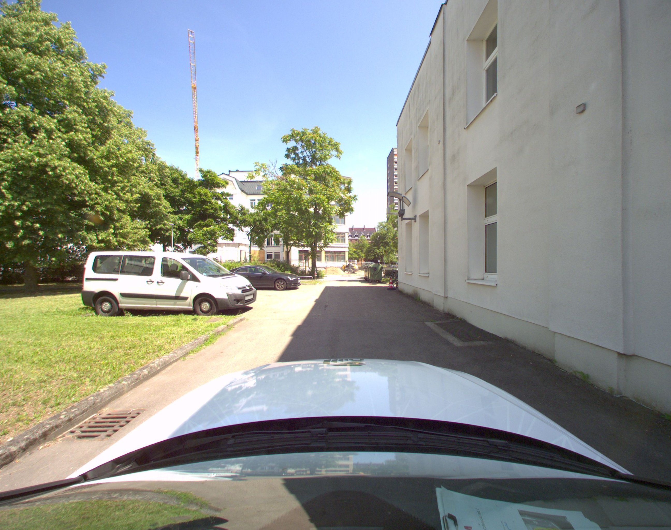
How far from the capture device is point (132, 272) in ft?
24.7

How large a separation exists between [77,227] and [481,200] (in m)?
16.6

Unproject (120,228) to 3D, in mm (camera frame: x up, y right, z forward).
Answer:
(1788, -11375, 12997)

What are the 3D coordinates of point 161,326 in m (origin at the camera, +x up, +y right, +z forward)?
(-1.35, -3.86, 5.41)

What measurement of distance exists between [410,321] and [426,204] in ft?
14.7

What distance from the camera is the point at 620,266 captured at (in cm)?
270

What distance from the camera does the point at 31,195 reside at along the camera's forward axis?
10038 mm

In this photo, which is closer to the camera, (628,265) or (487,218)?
(628,265)

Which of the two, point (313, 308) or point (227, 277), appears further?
point (313, 308)

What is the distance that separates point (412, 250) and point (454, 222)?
3.77m

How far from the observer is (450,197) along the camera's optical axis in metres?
6.91

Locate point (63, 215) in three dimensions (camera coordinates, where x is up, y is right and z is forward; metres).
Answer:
(2.10, -12.36, 11.22)

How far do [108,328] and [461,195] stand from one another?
8.46 m

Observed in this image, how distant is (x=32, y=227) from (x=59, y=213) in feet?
3.65

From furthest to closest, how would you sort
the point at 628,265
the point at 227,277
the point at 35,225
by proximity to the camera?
the point at 35,225 → the point at 227,277 → the point at 628,265

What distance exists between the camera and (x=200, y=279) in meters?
7.14

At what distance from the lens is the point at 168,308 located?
23.8 ft

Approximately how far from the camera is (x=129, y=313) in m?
6.81

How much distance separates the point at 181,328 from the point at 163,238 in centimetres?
2000

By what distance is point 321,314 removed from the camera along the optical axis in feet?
24.5

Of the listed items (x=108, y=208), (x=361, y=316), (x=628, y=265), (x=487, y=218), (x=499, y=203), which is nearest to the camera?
(x=628, y=265)

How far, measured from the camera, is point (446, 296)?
723 cm

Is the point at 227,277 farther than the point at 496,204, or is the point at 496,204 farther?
the point at 227,277
